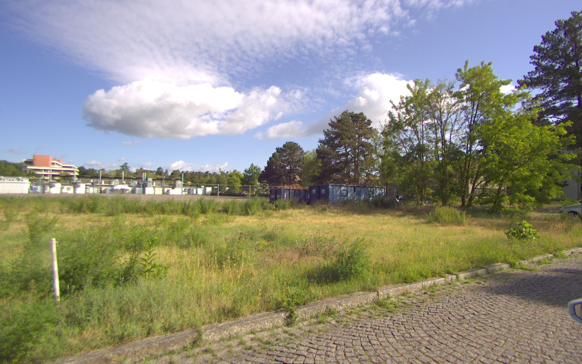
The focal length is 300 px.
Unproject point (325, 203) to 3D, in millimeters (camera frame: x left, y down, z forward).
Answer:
(-2191, 1274, 20356)

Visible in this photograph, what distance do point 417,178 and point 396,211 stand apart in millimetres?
4869

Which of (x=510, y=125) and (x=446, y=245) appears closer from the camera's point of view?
(x=446, y=245)

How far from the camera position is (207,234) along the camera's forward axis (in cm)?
841

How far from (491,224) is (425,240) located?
7.17m

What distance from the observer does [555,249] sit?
7.96m

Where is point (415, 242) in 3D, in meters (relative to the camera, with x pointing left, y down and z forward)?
(-3.36, 1.55, 8.22)

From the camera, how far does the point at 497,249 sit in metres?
7.08

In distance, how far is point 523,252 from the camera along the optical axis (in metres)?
7.44

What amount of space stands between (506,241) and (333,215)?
891 cm

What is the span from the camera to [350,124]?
62.2m

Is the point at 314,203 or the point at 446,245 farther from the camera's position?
the point at 314,203

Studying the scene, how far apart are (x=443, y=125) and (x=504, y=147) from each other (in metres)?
4.03

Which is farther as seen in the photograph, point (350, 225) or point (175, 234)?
point (350, 225)

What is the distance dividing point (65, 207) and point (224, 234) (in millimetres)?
13468

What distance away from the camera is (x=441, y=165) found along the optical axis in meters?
23.0

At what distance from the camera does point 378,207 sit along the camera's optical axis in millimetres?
19631

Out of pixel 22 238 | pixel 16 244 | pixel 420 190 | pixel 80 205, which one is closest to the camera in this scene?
pixel 16 244

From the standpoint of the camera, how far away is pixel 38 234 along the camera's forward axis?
307 inches

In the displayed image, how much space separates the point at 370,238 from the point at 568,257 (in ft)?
15.9

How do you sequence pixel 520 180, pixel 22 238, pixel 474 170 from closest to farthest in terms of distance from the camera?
pixel 22 238 → pixel 520 180 → pixel 474 170

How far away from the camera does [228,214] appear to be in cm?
1554

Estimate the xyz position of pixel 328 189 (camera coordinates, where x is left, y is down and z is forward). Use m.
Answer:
(-2.68, 0.41, 22.65)
